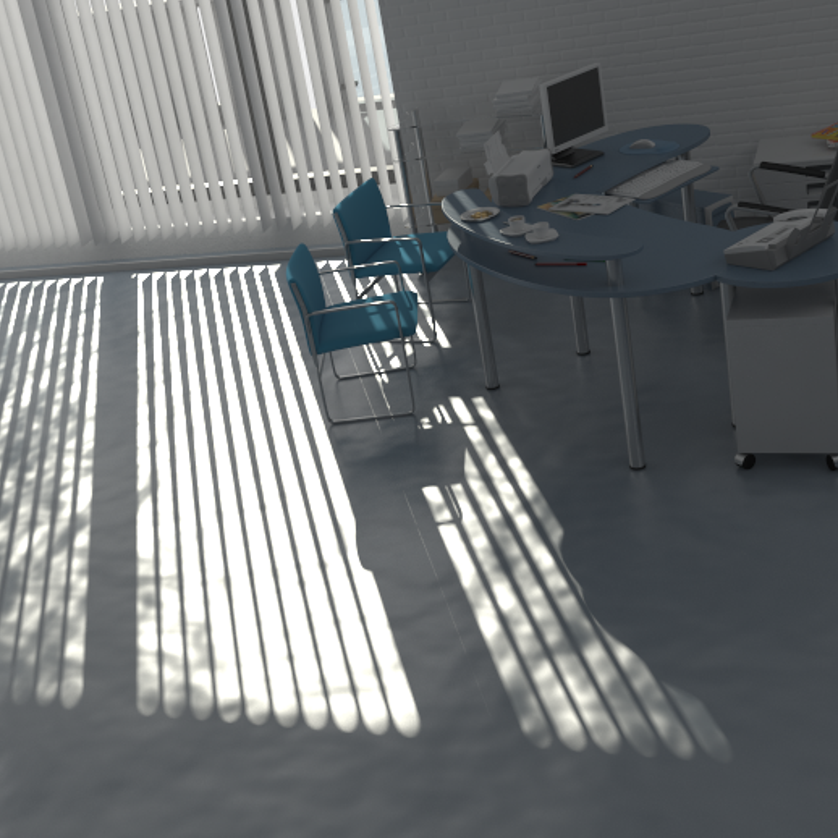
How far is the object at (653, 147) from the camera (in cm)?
669.4
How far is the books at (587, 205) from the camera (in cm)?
610.1
